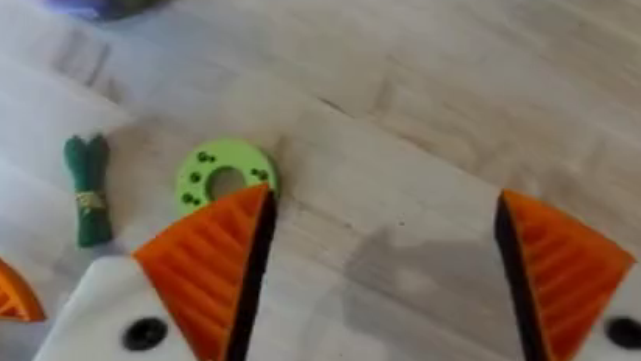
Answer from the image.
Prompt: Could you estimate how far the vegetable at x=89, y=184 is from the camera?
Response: Approximately 529 mm.

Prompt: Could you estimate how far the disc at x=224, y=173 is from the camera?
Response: Approximately 533 mm.

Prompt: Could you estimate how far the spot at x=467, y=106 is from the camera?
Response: Approximately 527 mm.

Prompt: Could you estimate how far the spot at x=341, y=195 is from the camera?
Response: Approximately 526 mm.

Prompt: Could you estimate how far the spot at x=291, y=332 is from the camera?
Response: Approximately 513 mm.

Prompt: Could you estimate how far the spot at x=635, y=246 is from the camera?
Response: Approximately 496 mm.

